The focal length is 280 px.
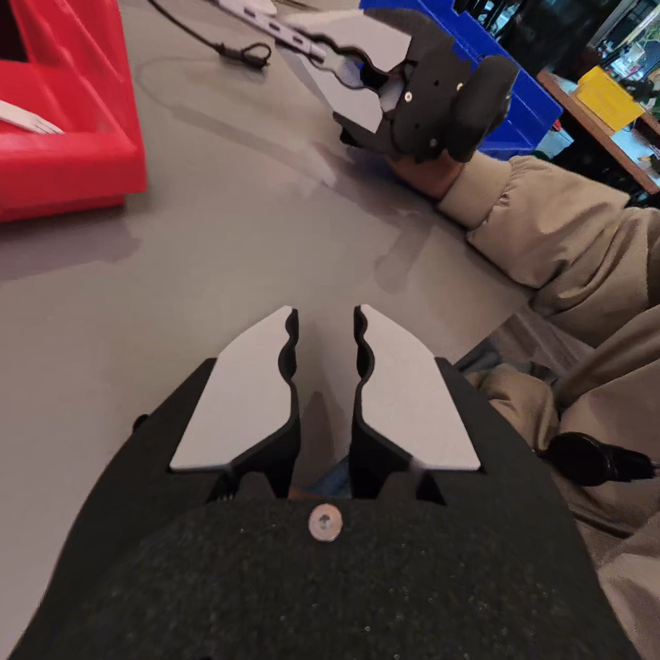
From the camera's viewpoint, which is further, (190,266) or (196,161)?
(196,161)

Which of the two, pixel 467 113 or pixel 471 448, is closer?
pixel 471 448

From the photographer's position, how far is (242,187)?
0.229 metres

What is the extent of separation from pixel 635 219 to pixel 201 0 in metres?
0.552

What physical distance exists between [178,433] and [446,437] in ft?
0.217

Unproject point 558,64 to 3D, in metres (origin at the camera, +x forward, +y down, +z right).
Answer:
(1.725, -1.652, 1.423)

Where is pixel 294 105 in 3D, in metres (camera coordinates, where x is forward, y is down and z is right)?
(0.317, -0.258, -0.040)

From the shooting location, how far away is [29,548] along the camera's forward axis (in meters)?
0.105

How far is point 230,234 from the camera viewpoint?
20.4 centimetres

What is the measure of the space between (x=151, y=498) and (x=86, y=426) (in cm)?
10.3

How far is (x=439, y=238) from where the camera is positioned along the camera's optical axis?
0.318 meters

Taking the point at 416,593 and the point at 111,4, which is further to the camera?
the point at 111,4

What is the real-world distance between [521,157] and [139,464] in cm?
43.5

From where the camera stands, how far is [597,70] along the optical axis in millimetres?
1290

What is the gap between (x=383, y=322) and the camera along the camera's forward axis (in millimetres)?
112

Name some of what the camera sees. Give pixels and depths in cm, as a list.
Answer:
- grey desk (214, 232): 19.9 cm

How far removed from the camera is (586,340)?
343 millimetres

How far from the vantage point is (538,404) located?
0.275 metres
